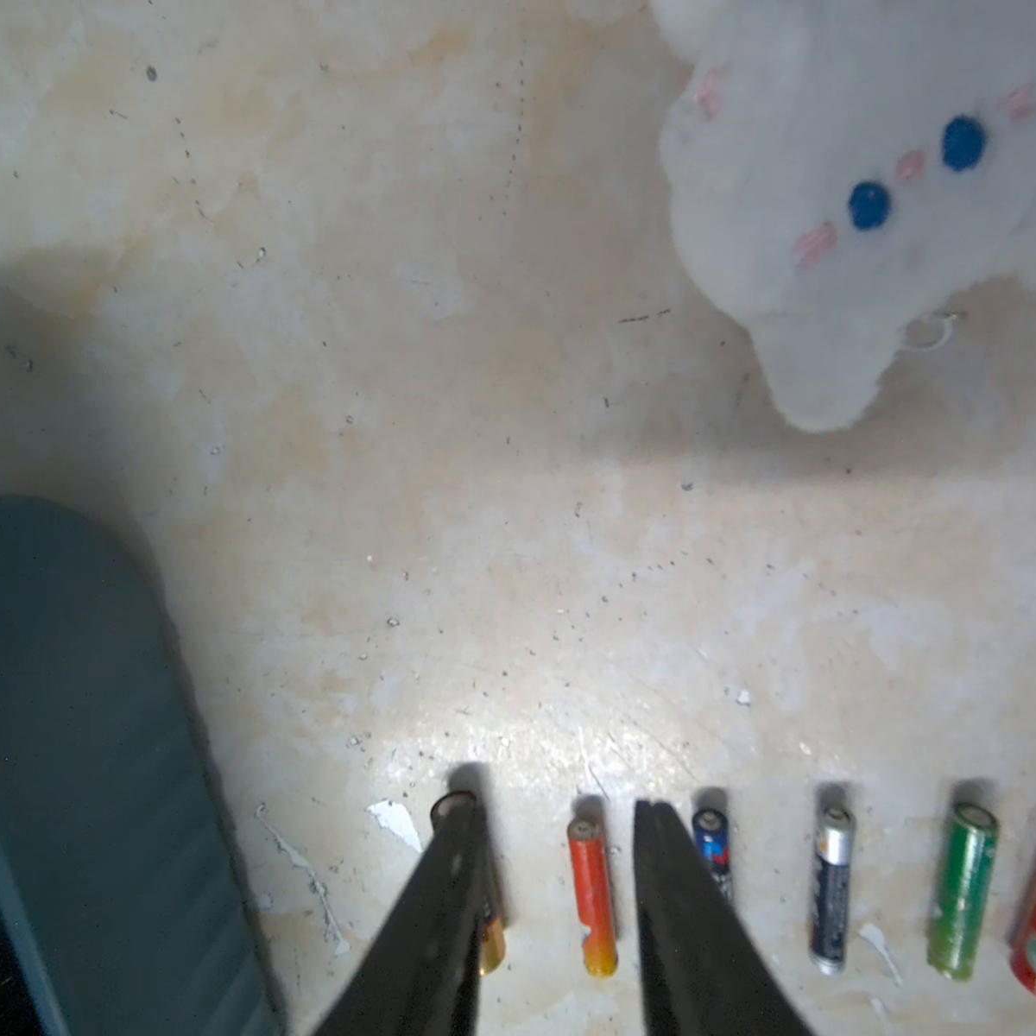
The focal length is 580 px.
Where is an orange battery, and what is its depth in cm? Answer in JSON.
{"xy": [588, 854], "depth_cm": 16.3}
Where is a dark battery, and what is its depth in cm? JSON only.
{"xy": [836, 832], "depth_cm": 14.9}
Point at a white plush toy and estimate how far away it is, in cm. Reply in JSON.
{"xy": [893, 148], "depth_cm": 9.5}
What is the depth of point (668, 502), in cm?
15.1
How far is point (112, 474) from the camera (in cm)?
17.9
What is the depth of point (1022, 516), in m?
0.137
